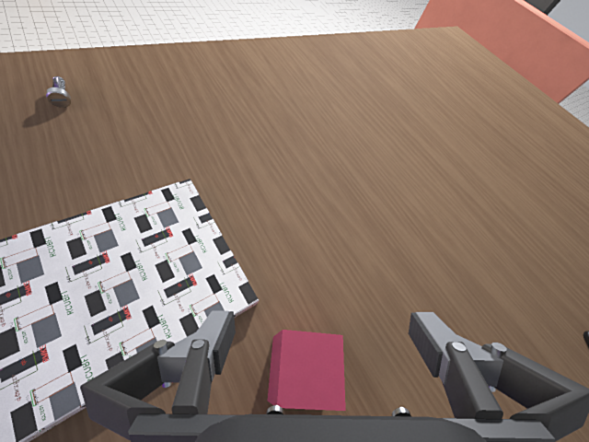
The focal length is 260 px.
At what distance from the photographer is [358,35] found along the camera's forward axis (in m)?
0.618

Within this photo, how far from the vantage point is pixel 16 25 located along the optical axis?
1.426 m

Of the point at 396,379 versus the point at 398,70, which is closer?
the point at 396,379

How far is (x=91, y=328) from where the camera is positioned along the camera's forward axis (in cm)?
20.9

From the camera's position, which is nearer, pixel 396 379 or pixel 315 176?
pixel 396 379

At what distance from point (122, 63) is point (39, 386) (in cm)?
42.1

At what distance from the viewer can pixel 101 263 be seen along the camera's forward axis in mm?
234

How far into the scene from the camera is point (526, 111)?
0.614 meters

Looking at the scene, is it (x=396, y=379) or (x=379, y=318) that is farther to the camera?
(x=379, y=318)

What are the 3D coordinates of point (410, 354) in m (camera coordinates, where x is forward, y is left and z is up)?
(0.271, -0.122, -0.140)

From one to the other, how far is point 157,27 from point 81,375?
7.182 ft

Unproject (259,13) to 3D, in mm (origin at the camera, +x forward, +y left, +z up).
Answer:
(2108, 282, 1694)

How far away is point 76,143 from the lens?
1.008ft

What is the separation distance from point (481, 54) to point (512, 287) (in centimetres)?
72.1

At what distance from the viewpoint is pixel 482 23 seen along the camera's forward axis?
1.058 m

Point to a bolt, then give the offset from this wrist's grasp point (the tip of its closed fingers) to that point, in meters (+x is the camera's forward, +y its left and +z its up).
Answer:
(58, 93), offset (0.185, 0.299, 0.204)

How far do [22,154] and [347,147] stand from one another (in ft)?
1.333

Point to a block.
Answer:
(307,371)

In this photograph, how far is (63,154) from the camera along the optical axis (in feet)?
0.973

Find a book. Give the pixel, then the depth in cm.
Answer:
(105, 297), 22.1 cm
